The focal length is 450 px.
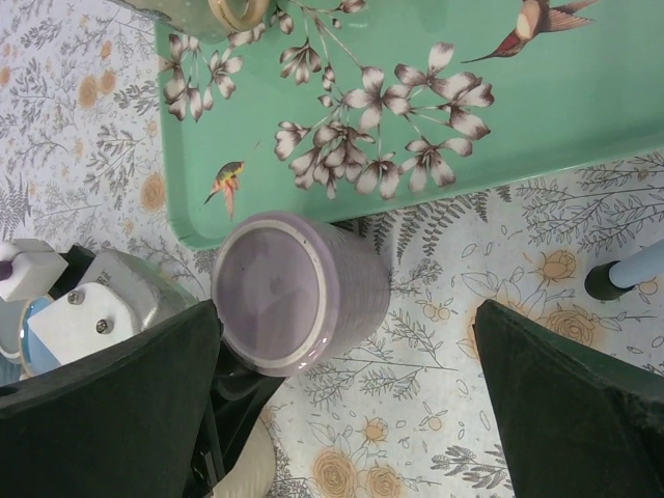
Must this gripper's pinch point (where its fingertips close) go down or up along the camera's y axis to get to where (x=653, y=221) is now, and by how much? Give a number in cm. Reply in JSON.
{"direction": "up", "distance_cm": 3.5}

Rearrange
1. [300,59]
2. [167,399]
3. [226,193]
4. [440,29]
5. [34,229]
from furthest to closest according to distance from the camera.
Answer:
[34,229]
[226,193]
[300,59]
[440,29]
[167,399]

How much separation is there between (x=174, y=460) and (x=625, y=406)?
10.0cm

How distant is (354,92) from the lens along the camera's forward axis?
1.121 ft

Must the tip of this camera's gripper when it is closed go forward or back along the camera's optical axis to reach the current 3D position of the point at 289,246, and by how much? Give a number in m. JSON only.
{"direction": "forward", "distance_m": 0.115}

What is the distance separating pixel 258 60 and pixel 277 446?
33.1 cm

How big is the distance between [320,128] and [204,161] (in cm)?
13.1

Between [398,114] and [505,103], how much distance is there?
0.074 meters

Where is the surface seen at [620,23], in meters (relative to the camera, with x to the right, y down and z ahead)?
(0.165, -0.129, 0.249)

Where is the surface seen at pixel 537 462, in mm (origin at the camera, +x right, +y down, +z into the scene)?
(46, 48, 98)

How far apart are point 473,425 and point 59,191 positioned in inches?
21.74

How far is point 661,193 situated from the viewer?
23.9 centimetres

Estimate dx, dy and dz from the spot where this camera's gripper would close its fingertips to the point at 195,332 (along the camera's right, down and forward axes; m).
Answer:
(-0.043, 0.004, -0.022)

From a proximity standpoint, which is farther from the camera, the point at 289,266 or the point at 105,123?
the point at 105,123

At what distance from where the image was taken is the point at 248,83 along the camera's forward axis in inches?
15.77

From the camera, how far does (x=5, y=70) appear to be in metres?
0.662

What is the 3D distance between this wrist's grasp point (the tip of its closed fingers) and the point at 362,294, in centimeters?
13.4

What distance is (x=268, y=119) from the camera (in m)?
0.387

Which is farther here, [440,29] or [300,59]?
[300,59]

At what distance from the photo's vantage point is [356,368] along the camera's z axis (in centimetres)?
33.8

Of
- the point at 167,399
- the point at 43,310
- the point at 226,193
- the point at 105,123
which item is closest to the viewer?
the point at 167,399

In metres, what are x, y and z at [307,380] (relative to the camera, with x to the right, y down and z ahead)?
(-0.019, 0.106, 0.361)

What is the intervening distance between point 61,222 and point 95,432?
0.574 m

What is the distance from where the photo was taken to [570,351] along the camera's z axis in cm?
9.5

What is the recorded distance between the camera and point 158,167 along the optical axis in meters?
0.471

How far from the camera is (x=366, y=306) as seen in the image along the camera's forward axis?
0.290 metres

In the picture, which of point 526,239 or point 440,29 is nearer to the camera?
point 526,239
